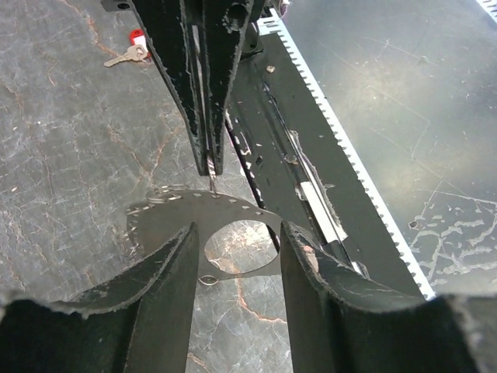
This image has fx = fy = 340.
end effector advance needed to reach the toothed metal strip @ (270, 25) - 38.5 centimetres.
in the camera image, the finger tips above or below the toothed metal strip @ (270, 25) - Below.
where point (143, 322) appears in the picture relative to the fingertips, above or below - Below.
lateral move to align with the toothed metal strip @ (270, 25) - 4.3 centimetres to the right.
